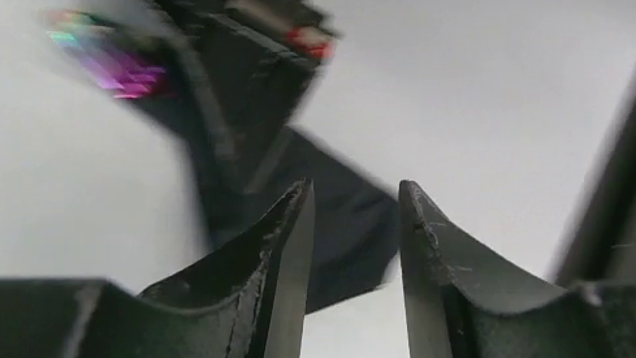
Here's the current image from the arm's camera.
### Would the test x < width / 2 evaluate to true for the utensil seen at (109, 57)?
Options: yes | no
yes

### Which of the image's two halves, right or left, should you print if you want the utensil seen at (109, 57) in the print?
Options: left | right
left

